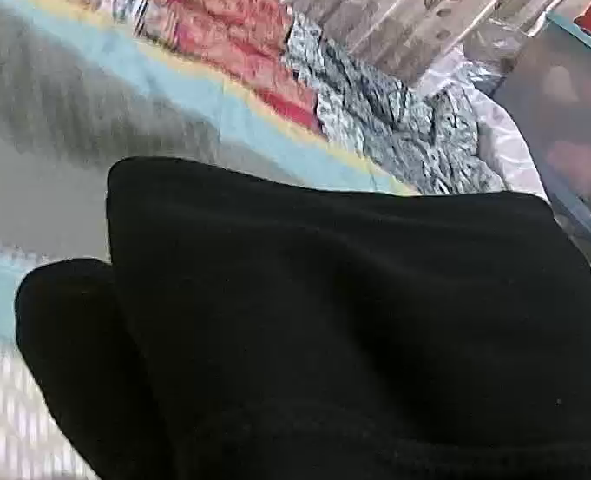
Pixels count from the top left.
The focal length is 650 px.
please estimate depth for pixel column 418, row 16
~146.7 centimeters
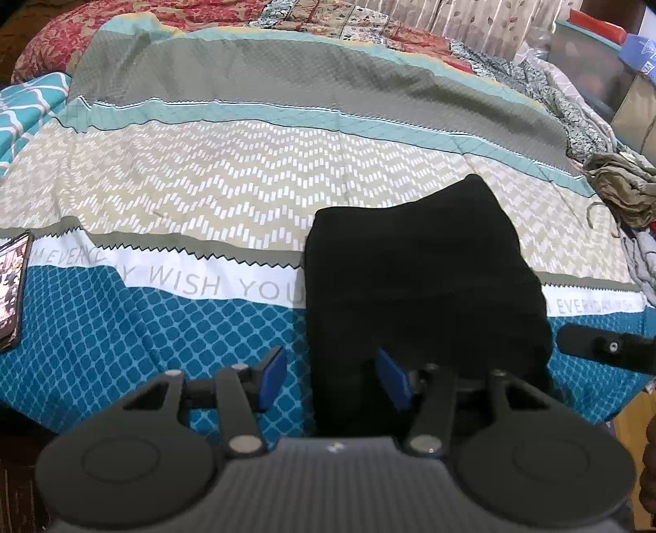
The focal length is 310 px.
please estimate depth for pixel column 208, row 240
~25.7 centimeters
